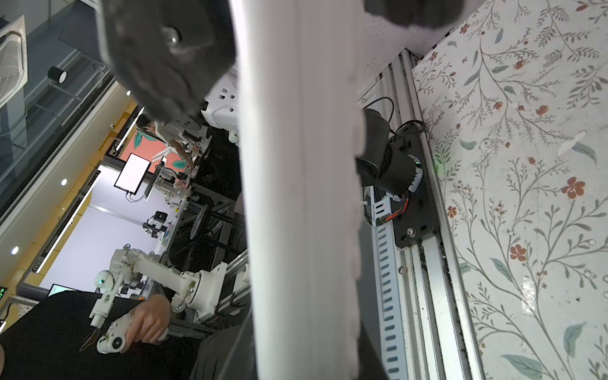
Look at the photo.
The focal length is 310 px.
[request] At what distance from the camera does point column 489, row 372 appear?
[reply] approx. 30.7 cm
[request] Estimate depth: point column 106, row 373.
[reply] approx. 76.8 cm
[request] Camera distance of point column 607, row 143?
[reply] approx. 28.1 cm
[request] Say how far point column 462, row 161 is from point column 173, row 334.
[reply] approx. 98.0 cm
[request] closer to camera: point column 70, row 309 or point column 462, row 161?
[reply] point column 462, row 161
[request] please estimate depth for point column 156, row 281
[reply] approx. 92.0 cm
